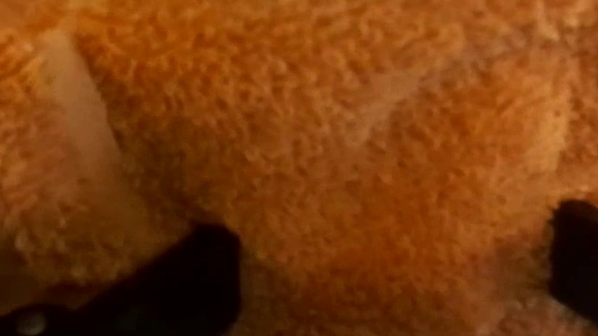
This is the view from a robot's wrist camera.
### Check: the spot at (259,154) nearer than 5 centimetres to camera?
no

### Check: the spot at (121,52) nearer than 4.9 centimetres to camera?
no

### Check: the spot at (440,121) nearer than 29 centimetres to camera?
yes

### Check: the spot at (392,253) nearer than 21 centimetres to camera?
yes

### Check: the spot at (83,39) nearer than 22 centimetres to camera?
yes

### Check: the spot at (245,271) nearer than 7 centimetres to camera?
no

